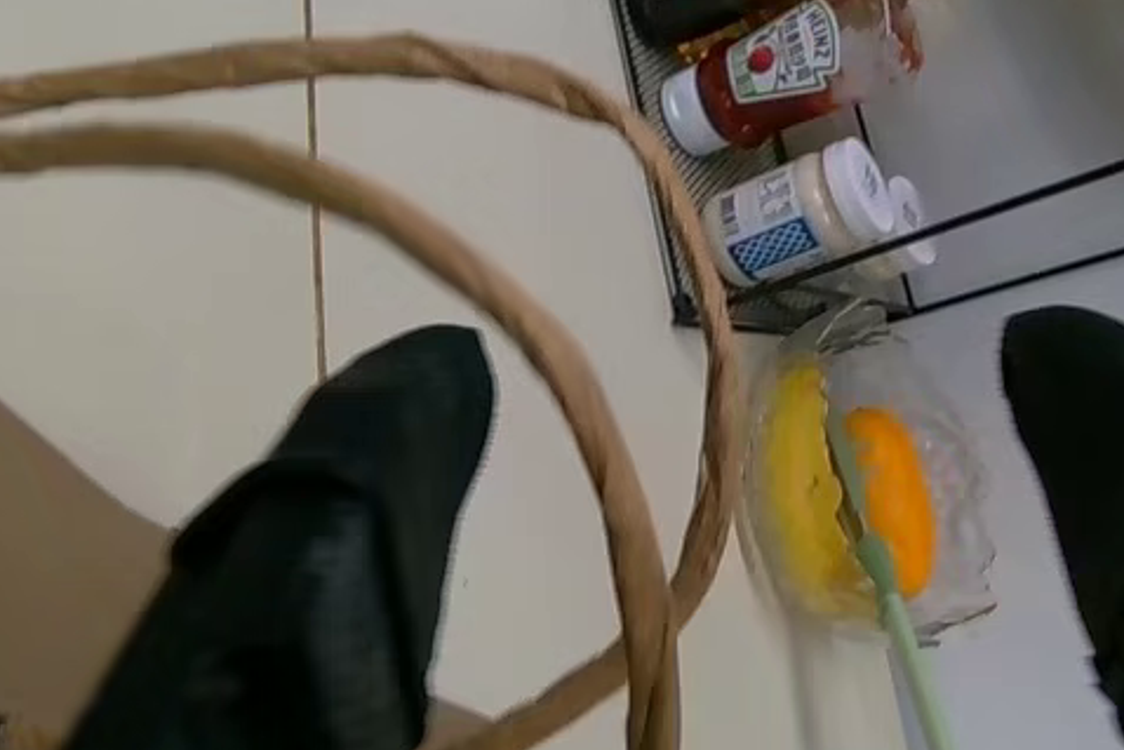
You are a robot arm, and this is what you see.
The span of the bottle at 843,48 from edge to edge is 5.9 cm.
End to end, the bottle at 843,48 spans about 14.6 cm.
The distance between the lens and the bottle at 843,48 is 48.1 cm.
